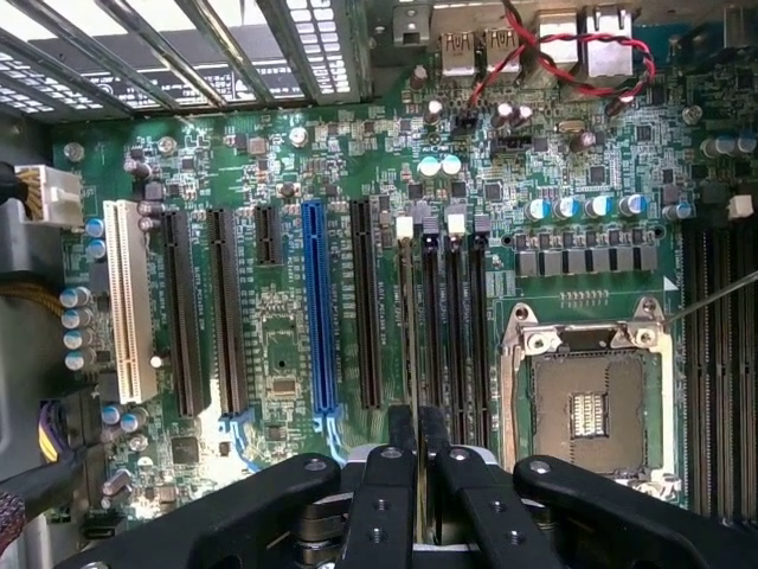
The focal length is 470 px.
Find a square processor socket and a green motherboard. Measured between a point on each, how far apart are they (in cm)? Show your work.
Square processor socket: pixel (588, 394), depth ≈ 20.8 cm
Green motherboard: pixel (419, 307), depth ≈ 20.7 cm
Offset in the image plane ≈ 8.5 cm
Depth offset = 20.8 - 20.7 = 0.1 cm
Total distance = sqrt(offset in the image plane^2 + depth offset^2) = sqrt(8.5^2 + 0.1^2) = 8.5 cm
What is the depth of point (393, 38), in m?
0.18
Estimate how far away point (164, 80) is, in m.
0.17
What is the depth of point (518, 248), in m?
0.21
